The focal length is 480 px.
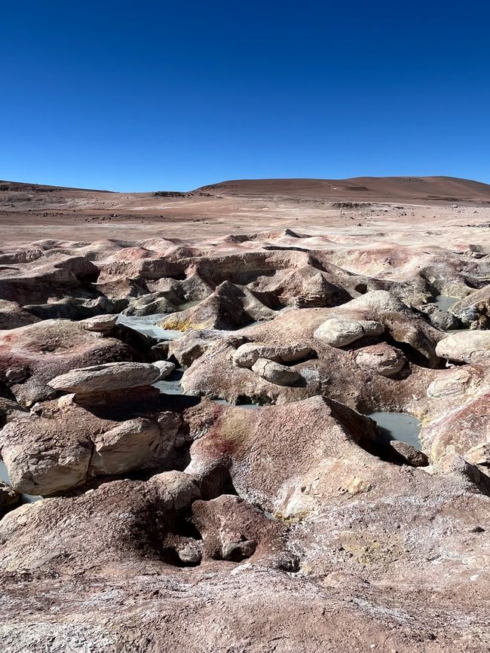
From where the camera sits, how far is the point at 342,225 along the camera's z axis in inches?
1519

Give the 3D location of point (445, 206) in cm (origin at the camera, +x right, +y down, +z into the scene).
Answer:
(2580, -1539, 6219)

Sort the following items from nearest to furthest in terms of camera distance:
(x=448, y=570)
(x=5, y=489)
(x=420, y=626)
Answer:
(x=420, y=626)
(x=448, y=570)
(x=5, y=489)

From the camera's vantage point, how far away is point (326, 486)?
217 inches

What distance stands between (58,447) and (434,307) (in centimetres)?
1191

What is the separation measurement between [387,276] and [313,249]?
4.42 m

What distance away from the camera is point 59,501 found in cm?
523

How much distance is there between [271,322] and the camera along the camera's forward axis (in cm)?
1071

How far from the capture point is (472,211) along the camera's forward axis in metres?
55.6

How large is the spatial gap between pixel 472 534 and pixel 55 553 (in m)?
3.83

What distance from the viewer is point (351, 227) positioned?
3700 cm

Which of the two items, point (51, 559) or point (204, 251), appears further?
point (204, 251)

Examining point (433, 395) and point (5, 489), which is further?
point (433, 395)

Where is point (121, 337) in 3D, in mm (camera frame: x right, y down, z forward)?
(-2676, 229, 10516)

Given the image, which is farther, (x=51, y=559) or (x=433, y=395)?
(x=433, y=395)

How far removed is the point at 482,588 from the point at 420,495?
145 cm

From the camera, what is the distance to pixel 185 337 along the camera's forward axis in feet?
36.0

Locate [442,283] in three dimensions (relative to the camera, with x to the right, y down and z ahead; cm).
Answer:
(738, -161, 1812)

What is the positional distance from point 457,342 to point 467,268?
1164cm

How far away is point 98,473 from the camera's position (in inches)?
246

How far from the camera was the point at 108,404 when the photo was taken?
7.24 m

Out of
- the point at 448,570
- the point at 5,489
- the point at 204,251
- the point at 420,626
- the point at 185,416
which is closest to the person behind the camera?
the point at 420,626

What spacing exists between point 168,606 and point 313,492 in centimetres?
257
